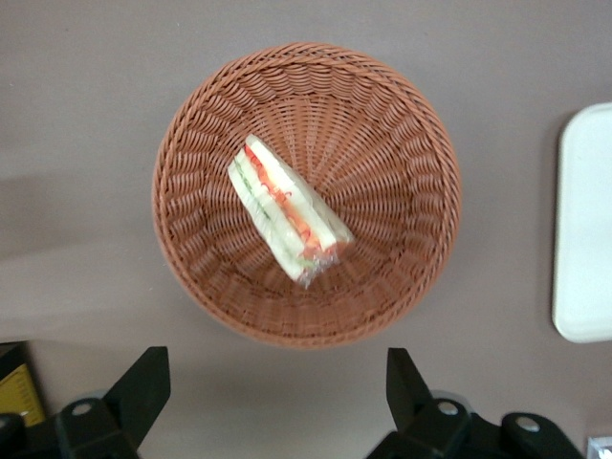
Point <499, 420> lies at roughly 47.4cm from the camera.
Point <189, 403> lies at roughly 47.5cm from the camera.
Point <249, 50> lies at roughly 36.6cm from the camera.
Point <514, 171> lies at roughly 39.3cm from the camera.
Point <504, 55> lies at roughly 36.4cm from the camera.
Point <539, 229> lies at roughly 40.9cm from the camera.
